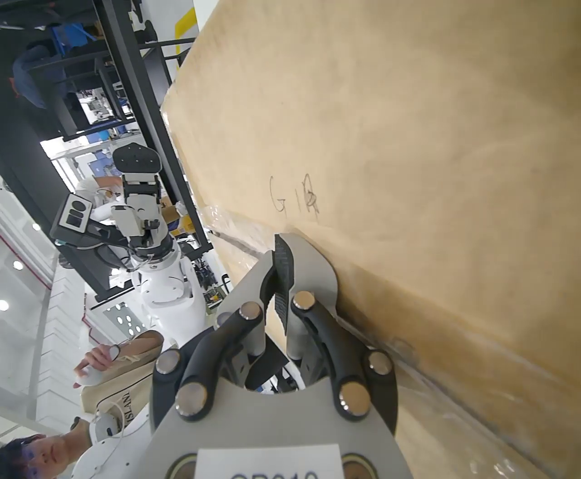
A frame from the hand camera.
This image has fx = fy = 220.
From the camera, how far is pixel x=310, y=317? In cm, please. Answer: 7.8 cm
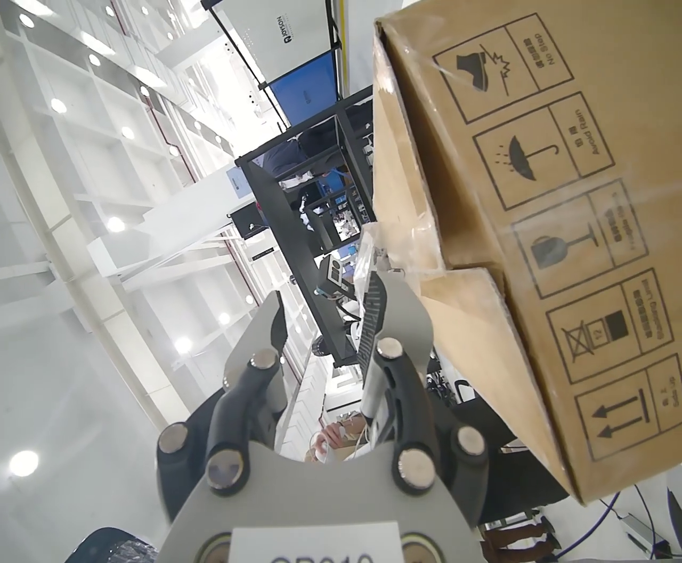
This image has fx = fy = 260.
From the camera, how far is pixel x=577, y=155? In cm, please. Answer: 9.6 cm
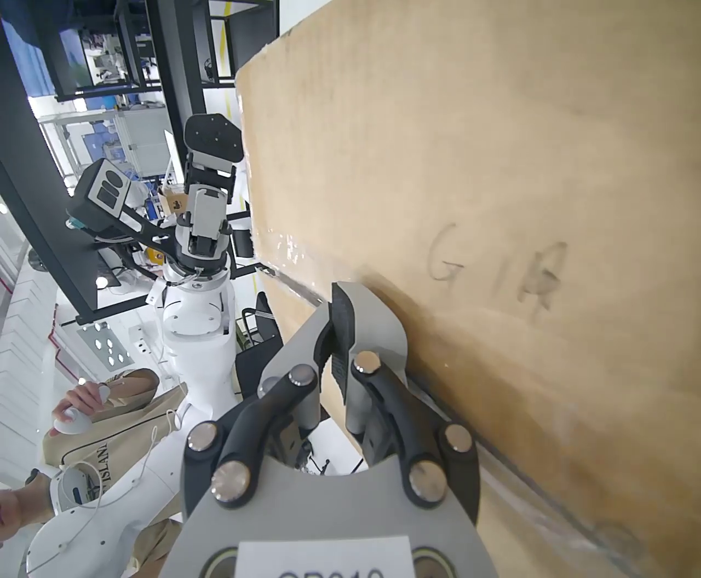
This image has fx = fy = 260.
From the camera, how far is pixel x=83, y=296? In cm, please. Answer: 52.4 cm
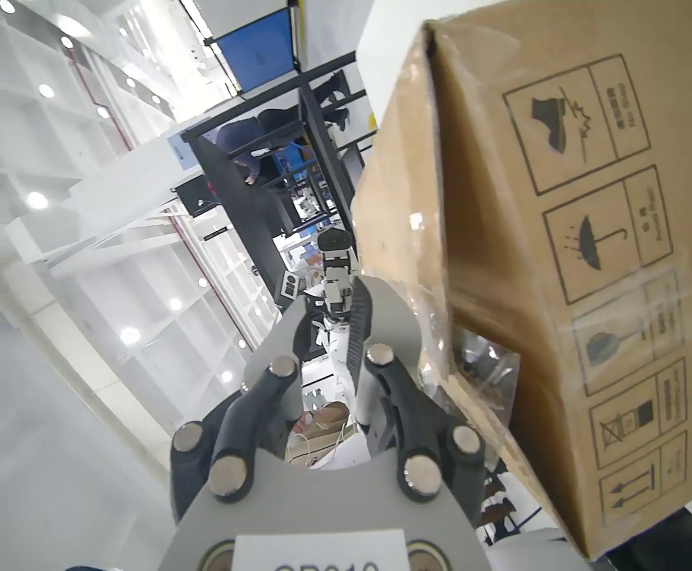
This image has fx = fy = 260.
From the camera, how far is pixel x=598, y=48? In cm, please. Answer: 7.2 cm
